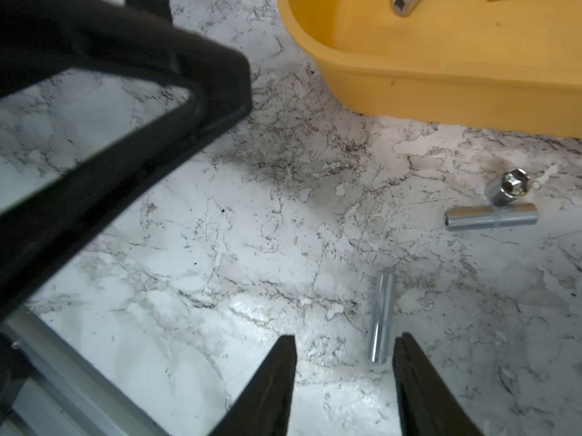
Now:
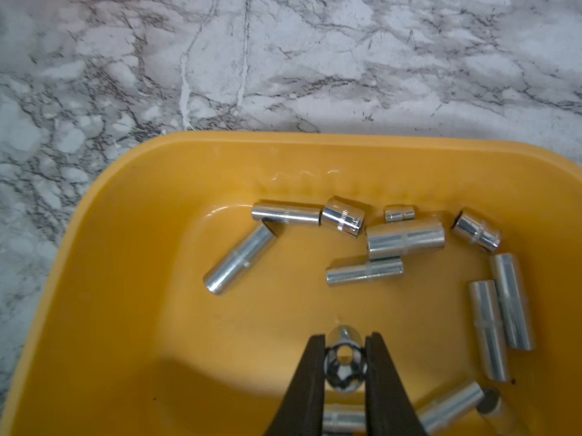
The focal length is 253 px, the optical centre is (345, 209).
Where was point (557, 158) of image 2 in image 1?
out of view
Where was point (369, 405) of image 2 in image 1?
on the gripper
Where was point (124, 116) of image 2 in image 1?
out of view
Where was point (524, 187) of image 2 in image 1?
out of view
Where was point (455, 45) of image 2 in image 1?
out of view
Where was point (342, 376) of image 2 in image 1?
moved
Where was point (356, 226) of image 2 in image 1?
out of view
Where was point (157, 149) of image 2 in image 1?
out of view
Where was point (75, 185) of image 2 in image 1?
out of view
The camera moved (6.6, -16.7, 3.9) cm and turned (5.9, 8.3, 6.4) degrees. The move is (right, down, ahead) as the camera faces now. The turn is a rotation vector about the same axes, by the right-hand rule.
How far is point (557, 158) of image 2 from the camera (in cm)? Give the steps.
In image 1: out of view, so can't triangulate
Depth ≈ 11.1 cm
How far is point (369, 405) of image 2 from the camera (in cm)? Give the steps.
In image 1: it moves with the camera, so can't triangulate
Depth ≈ 7.0 cm
